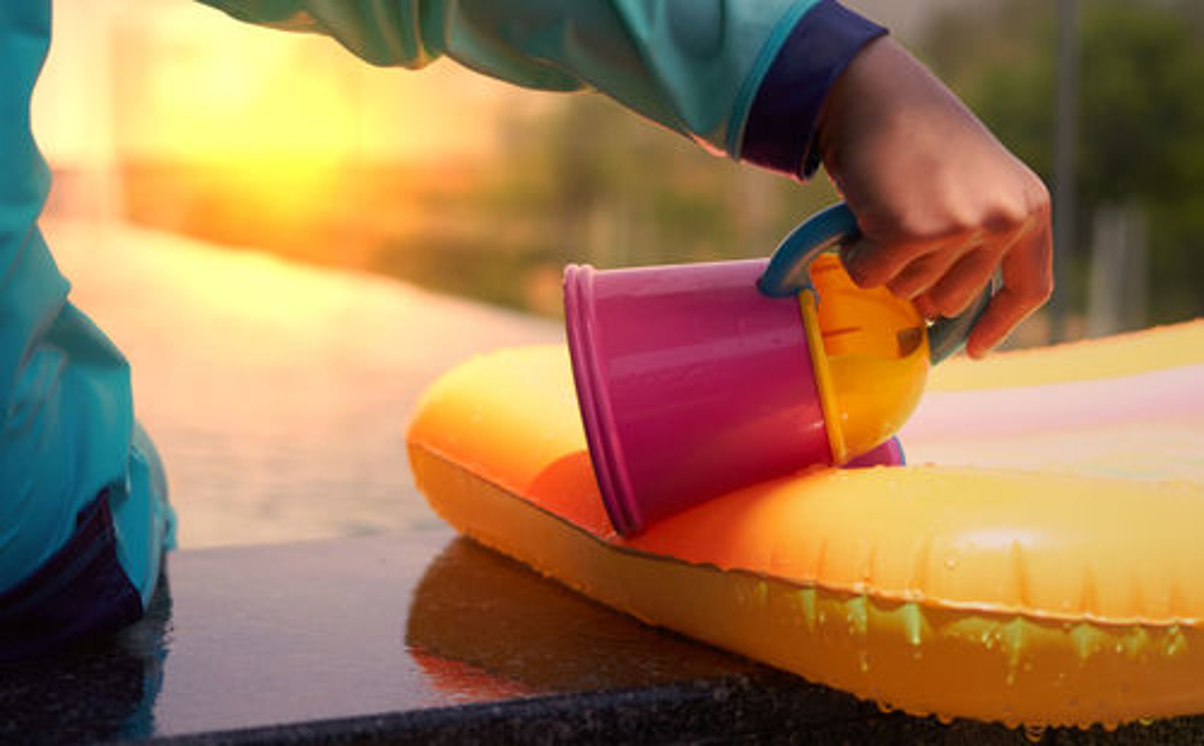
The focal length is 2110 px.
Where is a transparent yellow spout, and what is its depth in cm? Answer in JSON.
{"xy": [863, 359], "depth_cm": 75.6}
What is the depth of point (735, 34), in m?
0.638
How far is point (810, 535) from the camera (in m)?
0.750
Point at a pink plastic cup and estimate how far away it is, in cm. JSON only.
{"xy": [689, 383], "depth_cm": 75.9}
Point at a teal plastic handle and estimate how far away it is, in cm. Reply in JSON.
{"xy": [834, 237], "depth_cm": 69.7}
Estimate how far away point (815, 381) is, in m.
0.755
